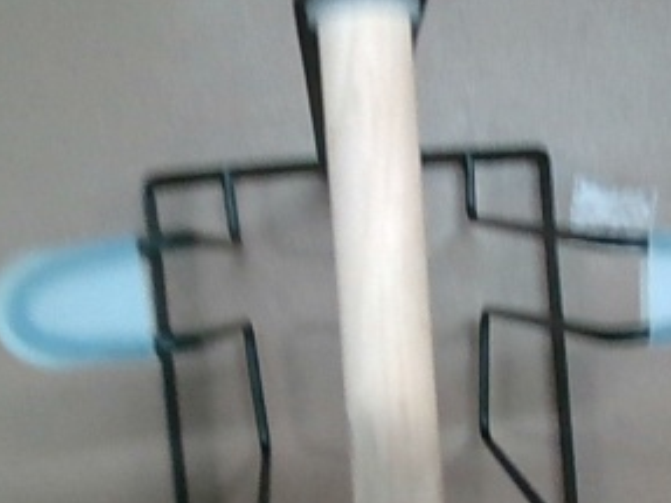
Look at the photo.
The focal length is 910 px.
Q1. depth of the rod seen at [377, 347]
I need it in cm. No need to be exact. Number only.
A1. 13

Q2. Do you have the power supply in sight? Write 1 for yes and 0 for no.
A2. 0

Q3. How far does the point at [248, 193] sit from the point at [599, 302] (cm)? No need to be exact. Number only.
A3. 12

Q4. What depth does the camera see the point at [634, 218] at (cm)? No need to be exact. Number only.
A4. 31

